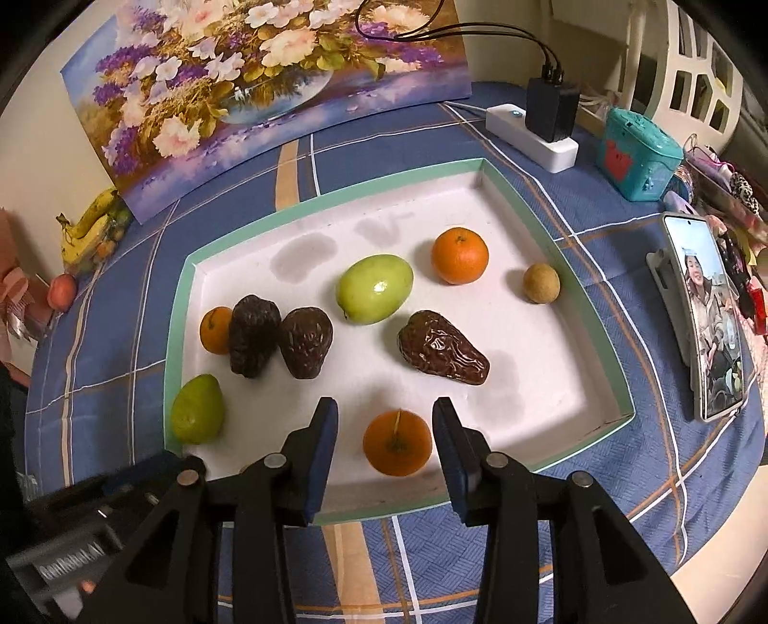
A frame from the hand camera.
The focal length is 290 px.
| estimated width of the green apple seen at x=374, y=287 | 4.8 cm |
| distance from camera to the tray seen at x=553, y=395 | 15.4 cm |
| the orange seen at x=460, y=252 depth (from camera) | 17.3 cm |
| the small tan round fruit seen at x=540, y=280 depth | 16.5 cm |
